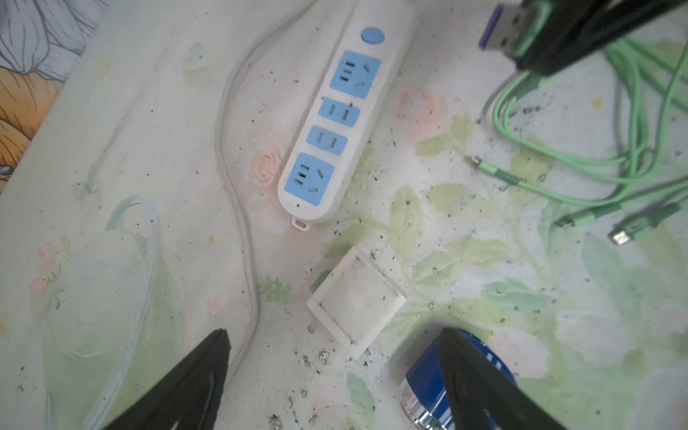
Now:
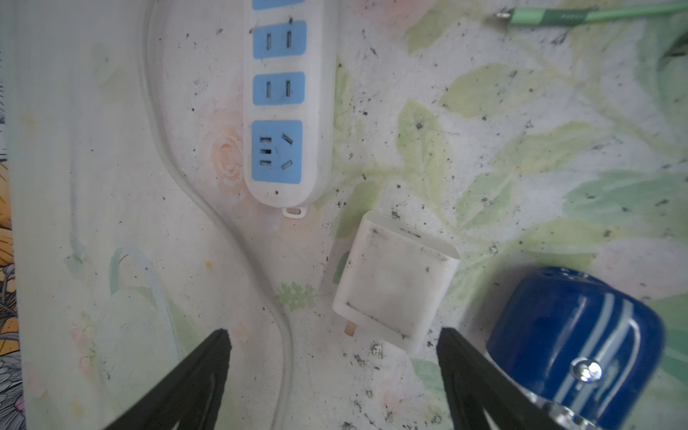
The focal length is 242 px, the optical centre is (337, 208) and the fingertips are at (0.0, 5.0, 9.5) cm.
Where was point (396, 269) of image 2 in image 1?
[363, 290]
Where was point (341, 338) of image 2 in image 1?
[298, 338]
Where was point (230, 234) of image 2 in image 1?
[243, 221]
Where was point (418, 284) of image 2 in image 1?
[375, 306]
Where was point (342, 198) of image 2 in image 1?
[339, 229]
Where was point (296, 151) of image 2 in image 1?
[323, 184]
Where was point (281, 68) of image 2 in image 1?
[333, 129]
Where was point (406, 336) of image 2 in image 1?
[354, 343]
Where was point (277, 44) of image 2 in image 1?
[336, 113]
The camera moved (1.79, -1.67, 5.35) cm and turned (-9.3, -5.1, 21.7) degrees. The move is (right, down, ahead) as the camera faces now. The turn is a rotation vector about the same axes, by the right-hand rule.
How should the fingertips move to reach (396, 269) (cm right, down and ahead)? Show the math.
Same point in image 1: (363, 290)
Lens distortion: small
With the camera's turn undone = (363, 290) rotated by (9.3, 5.1, -21.7) degrees = (404, 231)
Parallax in y = 231 - 269 = -38 px
Pixels from centre = 231 - 208 = 23 px
Depth = (focal length * move down - pixels from centre * move ahead) / parallax = (242 * (-1.67) - 23 * 5.35) / (-38) = (-404.14 - 123.05) / (-38) = -527.19 / (-38) = 13.9 cm
Right of the camera ~ 3.4 cm
Down from the camera ~ 3.3 cm
From the fingertips = (right, down, depth) - fingertips = (3.4, 3.3, 13.9) - (0.0, 5.0, 9.5) = (3.4, -1.7, 4.4) cm
Between the fingers? no
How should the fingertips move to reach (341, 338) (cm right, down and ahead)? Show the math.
Same point in image 1: (298, 338)
Lens distortion: small
With the camera's turn undone = (298, 338) rotated by (9.3, 5.1, -21.7) degrees = (361, 292)
Parallax in y = 292 - 338 = -46 px
Pixels from centre = 292 - 208 = 84 px
Depth = (focal length * move down - pixels from centre * move ahead) / parallax = (242 * (-1.67) - 84 * 5.35) / (-46) = (-404.14 - 449.4) / (-46) = -853.54 / (-46) = 18.6 cm
Right of the camera ~ 0.4 cm
Down from the camera ~ 9.4 cm
From the fingertips = (right, down, depth) - fingertips = (0.4, 9.4, 18.6) - (0.0, 5.0, 9.5) = (0.4, 4.4, 9.1) cm
Between the fingers? no
